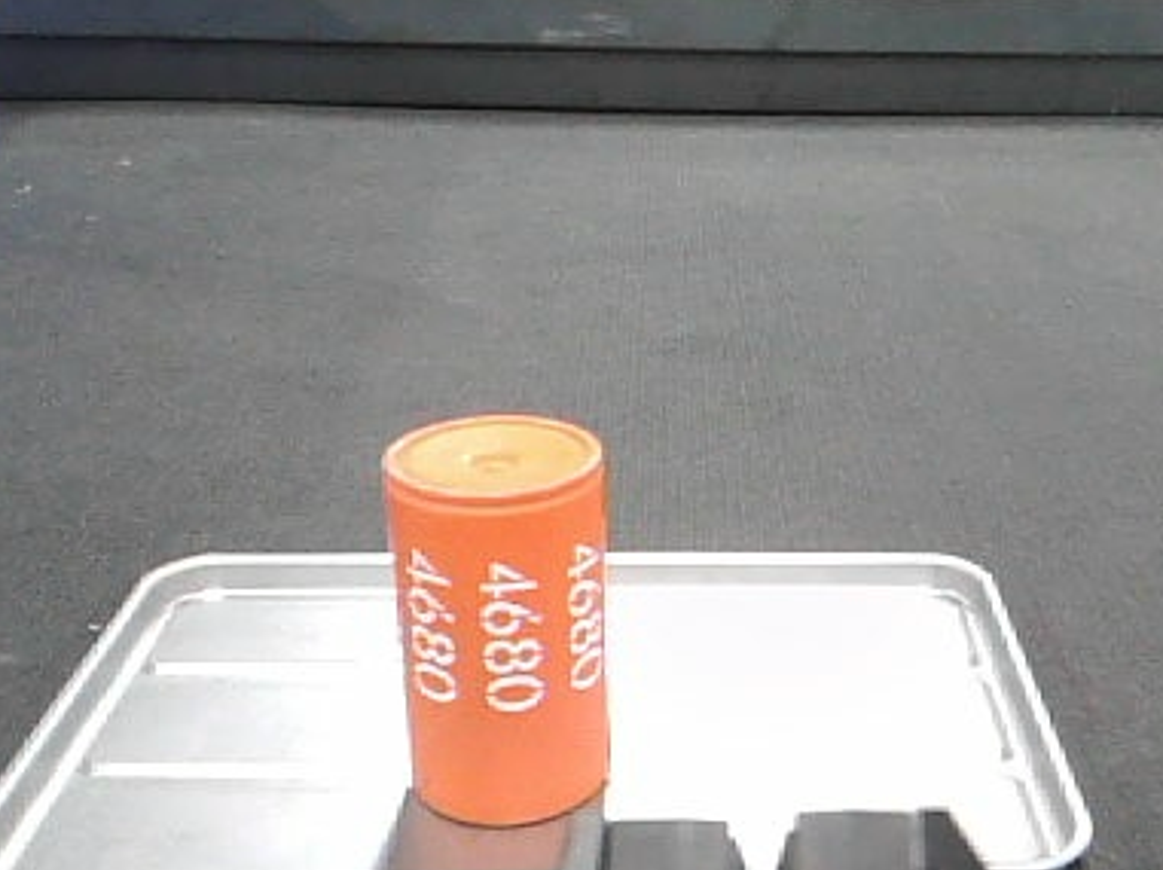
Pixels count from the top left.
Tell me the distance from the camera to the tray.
Approx. 369 mm
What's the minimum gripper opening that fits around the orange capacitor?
Approx. 42 mm
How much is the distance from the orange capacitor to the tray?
Approx. 103 mm
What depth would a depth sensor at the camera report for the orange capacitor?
Approx. 306 mm
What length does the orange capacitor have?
Approx. 90 mm
